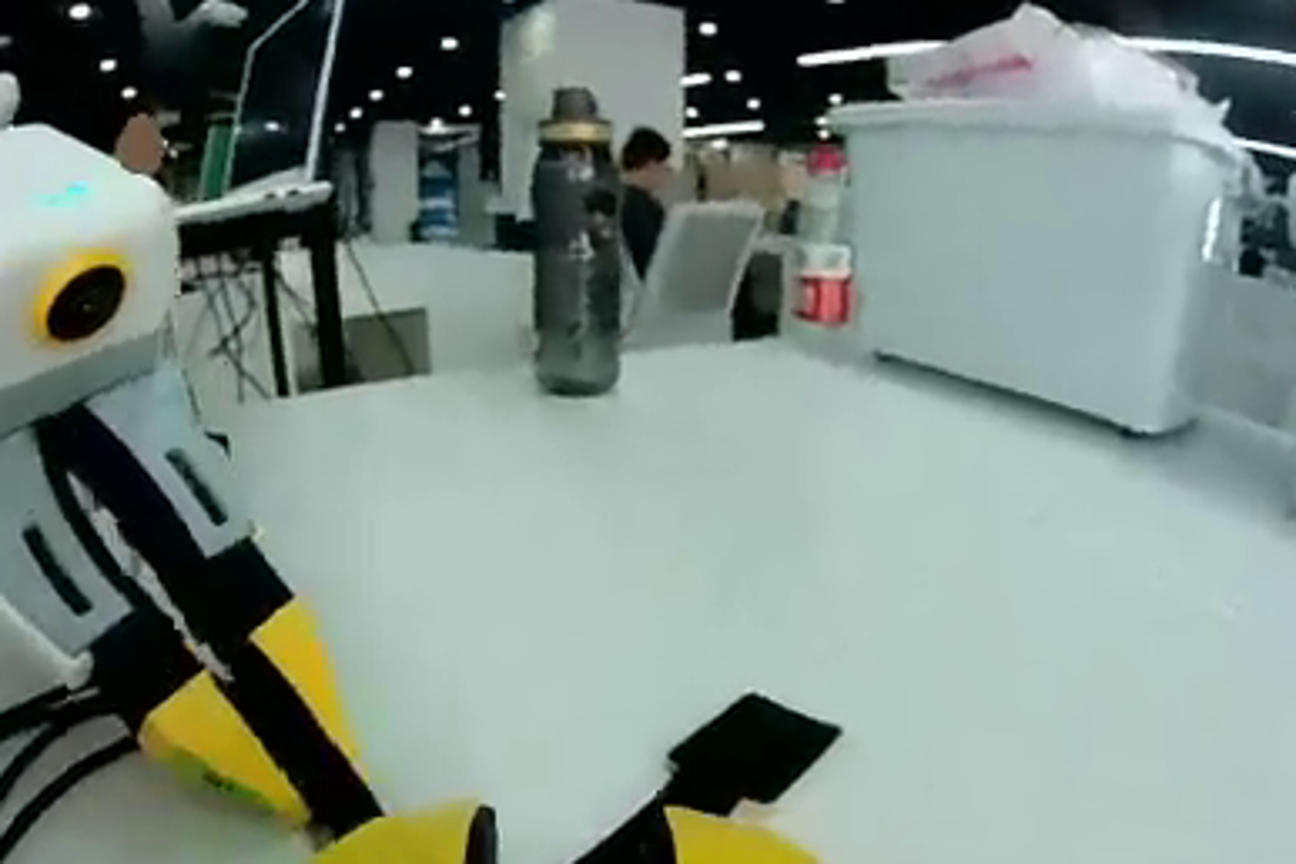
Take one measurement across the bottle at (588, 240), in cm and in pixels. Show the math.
True span ≈ 6.5 cm
Edge pixels: (538, 242), (621, 240)
Span in pixels = √((621 - 538)² + (242 - 240)²) = 83 px
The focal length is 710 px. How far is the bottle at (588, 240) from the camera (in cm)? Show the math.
Depth = focal length × true span / span in pixels = 710 × 6.5 / 83 = 55.6 cm
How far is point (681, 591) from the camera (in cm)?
28.0
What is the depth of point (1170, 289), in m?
0.41
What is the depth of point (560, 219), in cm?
52.3
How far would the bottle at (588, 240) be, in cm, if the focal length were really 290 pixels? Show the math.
Depth = focal length × true span / span in pixels = 290 × 6.5 / 83 = 22.7 cm
